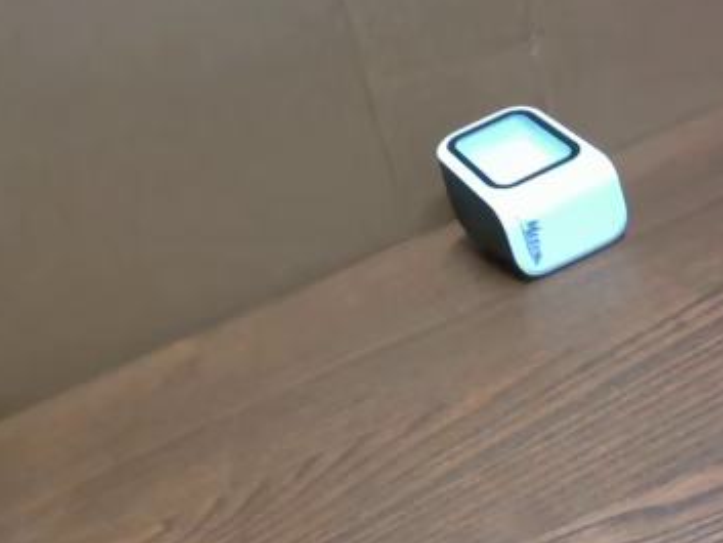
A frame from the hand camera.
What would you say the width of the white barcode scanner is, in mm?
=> 112 millimetres.
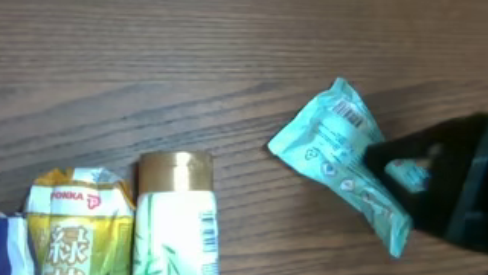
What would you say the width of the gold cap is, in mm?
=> 24 millimetres.
